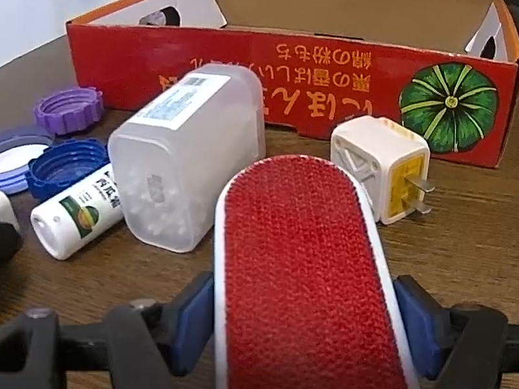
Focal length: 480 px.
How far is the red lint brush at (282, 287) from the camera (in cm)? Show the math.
True span ≈ 4.7 cm
Edges: (214, 288), (393, 286)
Span in pixels = √((393 - 214)² + (288 - 286)²) = 179 px
Depth = focal length × true span / span in pixels = 480 × 4.7 / 179 = 12.6 cm
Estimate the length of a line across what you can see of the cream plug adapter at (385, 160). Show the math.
True span ≈ 6.0 cm
Edges: (354, 118), (423, 212)
Span in pixels = √((423 - 354)² + (212 - 118)²) = 117 px
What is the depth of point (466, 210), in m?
0.251
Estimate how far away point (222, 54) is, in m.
0.300
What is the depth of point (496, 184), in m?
0.271
